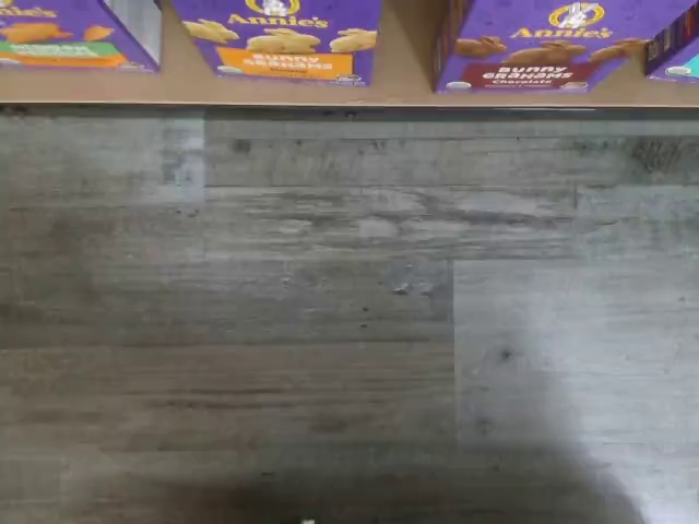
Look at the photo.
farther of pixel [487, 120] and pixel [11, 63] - Pixel [487, 120]
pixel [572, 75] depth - 54 centimeters
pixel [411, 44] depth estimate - 59 centimeters
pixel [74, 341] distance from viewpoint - 65 centimeters
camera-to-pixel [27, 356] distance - 65 centimeters
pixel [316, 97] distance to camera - 59 centimeters
